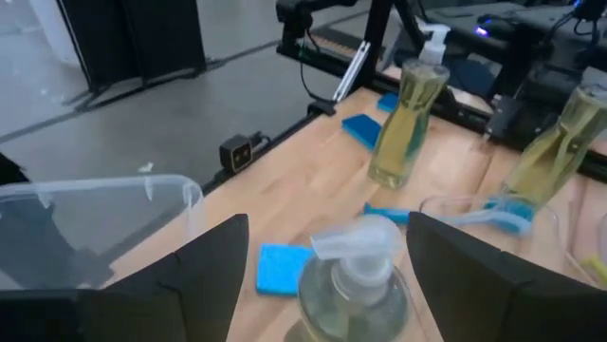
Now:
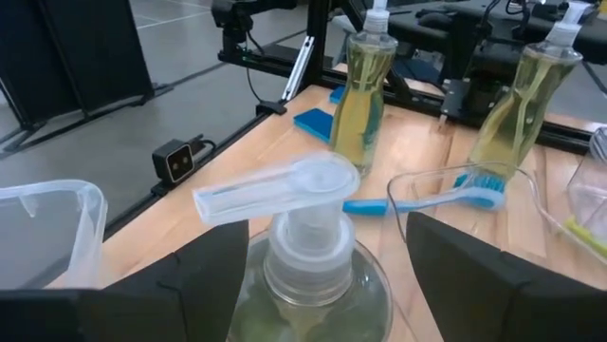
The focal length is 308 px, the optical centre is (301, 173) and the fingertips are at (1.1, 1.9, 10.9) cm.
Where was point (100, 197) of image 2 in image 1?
[197, 191]
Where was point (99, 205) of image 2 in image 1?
[197, 197]
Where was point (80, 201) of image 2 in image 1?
[184, 193]
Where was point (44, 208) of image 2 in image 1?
[159, 194]
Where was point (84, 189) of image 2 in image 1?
[187, 185]
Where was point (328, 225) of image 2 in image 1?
[378, 260]
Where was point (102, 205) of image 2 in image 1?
[200, 198]
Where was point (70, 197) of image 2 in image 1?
[178, 189]
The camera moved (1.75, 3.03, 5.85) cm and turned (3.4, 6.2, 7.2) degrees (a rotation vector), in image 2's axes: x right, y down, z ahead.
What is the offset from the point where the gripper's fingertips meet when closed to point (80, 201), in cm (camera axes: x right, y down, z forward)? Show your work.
Match in image 1: (184, 193)
Lens distortion: small
With the camera's turn undone = (184, 193) rotated by (-3.4, -6.2, -7.2) degrees = (148, 230)
Disparity in x = 148 - 80 = 68 px
Pixels from centre = 148 - 301 = -153 px
Depth = (focal length * move right - pixels from centre * move ahead) / disparity = (308 * 1.75 - (-153) * 5.85) / 68 = (539 - (-895.05)) / 68 = 1434.05 / 68 = 21.1 cm
Right of the camera ≈ -15.3 cm
Down from the camera ≈ 2.0 cm
From the fingertips = (right, down, depth) - fingertips = (-15.3, 2.0, 21.1) - (1.1, 1.9, 10.9) = (-16.4, 0.1, 10.2) cm
Between the fingers? no
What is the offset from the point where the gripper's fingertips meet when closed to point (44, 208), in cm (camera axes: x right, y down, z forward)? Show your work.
Match in image 1: (159, 194)
Lens distortion: small
With the camera's turn undone = (159, 194) rotated by (-3.4, -6.2, -7.2) degrees = (120, 235)
Disparity in x = 120 - 44 = 76 px
Pixels from centre = 120 - 301 = -181 px
Depth = (focal length * move right - pixels from centre * move ahead) / disparity = (308 * 1.75 - (-181) * 5.85) / 76 = (539 - (-1058.85)) / 76 = 1597.85 / 76 = 21.0 cm
Right of the camera ≈ -17.7 cm
Down from the camera ≈ 2.5 cm
From the fingertips = (right, down, depth) - fingertips = (-17.7, 2.5, 21.0) - (1.1, 1.9, 10.9) = (-18.8, 0.6, 10.1) cm
Between the fingers? no
